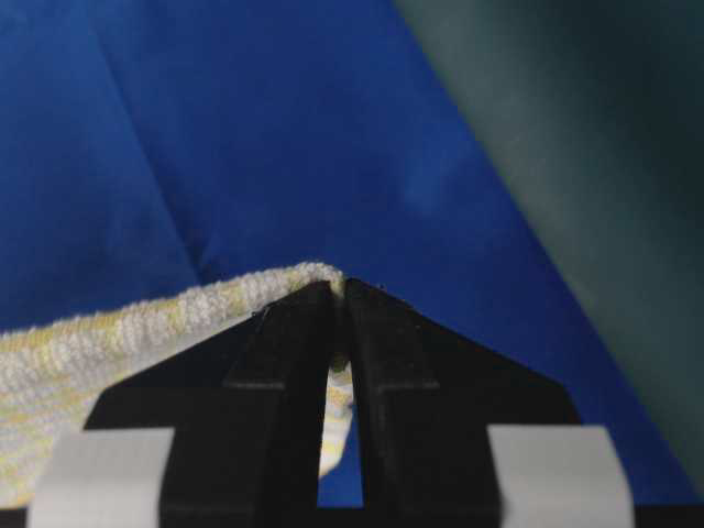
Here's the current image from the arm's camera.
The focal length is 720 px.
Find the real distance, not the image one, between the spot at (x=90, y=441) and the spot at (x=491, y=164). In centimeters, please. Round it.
30

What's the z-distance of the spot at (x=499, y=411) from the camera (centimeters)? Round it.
8

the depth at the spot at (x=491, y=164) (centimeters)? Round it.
35

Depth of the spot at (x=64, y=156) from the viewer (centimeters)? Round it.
33

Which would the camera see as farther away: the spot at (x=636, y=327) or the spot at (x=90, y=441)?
spot at (x=636, y=327)

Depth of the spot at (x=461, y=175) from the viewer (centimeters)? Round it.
35

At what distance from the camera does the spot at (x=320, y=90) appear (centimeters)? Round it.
36

